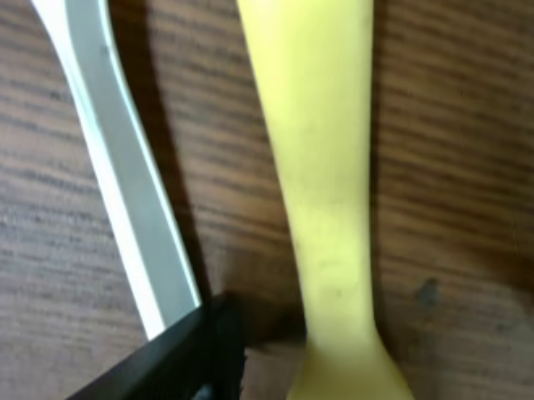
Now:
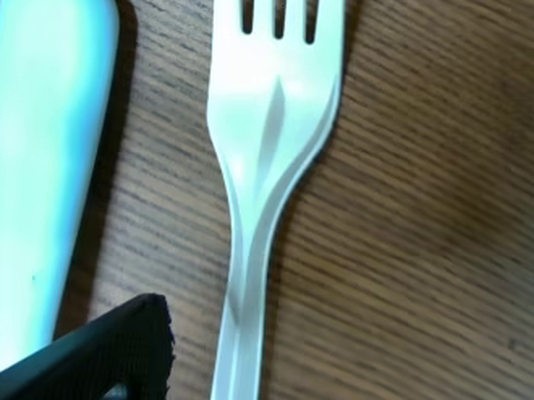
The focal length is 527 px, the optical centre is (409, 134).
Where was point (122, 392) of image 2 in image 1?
on the gripper
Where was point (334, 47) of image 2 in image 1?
out of view
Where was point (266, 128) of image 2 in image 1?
out of view
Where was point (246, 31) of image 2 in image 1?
out of view
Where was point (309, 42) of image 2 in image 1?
out of view
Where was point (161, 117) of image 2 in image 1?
out of view
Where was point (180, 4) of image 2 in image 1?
out of view
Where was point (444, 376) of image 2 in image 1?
out of view
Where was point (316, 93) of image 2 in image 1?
out of view
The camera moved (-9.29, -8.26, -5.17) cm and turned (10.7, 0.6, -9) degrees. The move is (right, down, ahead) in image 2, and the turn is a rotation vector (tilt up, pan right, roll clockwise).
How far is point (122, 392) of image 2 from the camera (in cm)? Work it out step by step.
Match in image 1: it moves with the camera, so can't triangulate
Estimated depth ≈ 8.2 cm
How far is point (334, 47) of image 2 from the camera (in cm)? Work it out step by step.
Match in image 1: out of view, so can't triangulate
Estimated depth ≈ 11.2 cm
